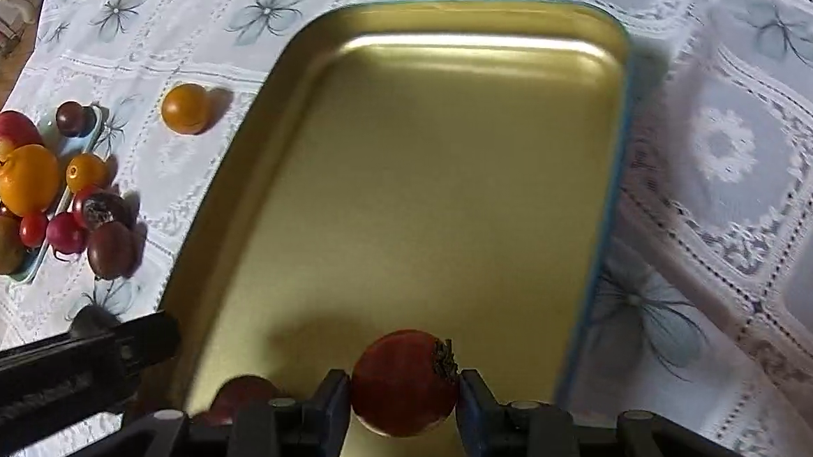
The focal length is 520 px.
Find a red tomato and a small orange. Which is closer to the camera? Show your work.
Red tomato: at (403, 381), depth ≈ 13.1 cm
Small orange: at (86, 169), depth ≈ 37.0 cm
Compare the depths: 13.1 < 37.0
Closer to the camera: red tomato
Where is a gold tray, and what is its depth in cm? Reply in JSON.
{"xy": [419, 167], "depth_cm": 27.1}
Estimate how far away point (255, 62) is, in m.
0.353
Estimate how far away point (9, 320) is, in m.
0.379
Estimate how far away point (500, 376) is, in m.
0.216
